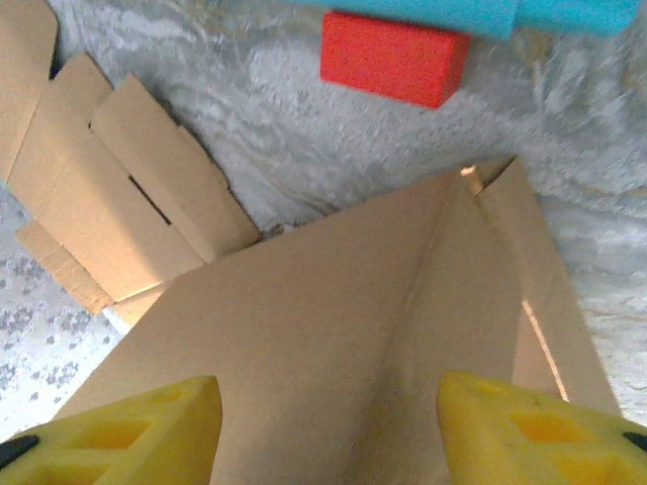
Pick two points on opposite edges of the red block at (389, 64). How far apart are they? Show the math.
Actual size ≈ 2.9 cm
Endpoints: (384, 95), (397, 23)
Size in the image = √((397 - 384)² + (95 - 23)²) = 73 px
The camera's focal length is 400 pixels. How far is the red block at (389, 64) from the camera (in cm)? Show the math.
Depth = focal length · actual size / size in the image = 400 · 2.9 / 73 = 15.9 cm
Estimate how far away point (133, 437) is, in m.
0.072
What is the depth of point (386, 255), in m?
0.142
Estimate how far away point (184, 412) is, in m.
0.073
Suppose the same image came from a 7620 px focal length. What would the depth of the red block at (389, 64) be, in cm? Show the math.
Depth = focal length · actual size / size in the image = 7620 · 2.9 / 73 = 302.7 cm
